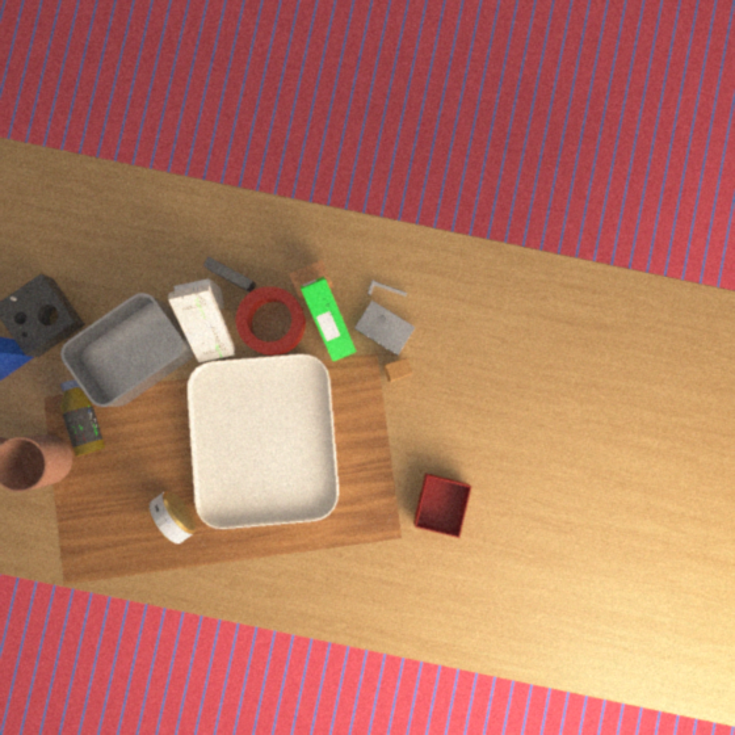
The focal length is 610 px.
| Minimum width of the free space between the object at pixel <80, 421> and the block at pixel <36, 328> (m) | 0.071 m |
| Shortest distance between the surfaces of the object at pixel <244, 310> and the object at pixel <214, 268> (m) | 0.008 m |
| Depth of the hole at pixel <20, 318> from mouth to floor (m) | 0.019 m |
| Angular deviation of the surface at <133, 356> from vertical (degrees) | 90 deg |
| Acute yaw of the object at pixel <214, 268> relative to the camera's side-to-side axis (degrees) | 29 deg |
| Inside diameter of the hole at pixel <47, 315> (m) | 0.036 m |
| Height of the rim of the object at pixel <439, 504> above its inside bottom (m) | 0.038 m |
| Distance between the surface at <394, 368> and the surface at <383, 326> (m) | 0.115 m |
